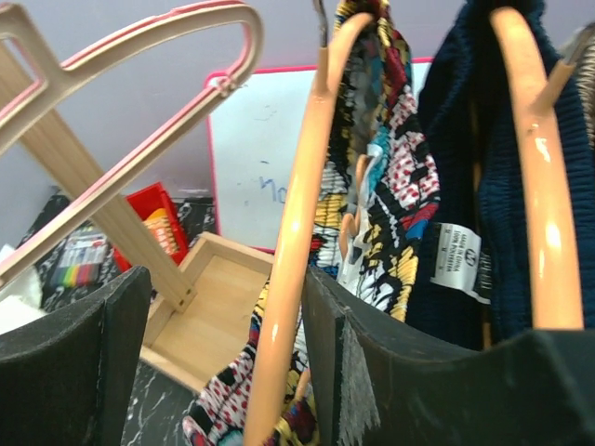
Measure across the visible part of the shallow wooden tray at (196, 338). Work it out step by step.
Real span: about 23.6 cm
Edges: (166, 375), (246, 247)
Span in pixels = sqrt((246 - 166)^2 + (375 - 247)^2) = 151 px
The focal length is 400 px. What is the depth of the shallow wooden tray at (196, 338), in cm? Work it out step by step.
Depth = focal length * real span / span in pixels = 400 * 23.6 / 151 = 62.5 cm
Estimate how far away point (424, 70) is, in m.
0.509
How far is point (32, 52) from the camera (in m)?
0.270
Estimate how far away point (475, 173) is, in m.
0.245
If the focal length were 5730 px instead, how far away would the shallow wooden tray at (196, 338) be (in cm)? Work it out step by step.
Depth = focal length * real span / span in pixels = 5730 * 23.6 / 151 = 895.5 cm
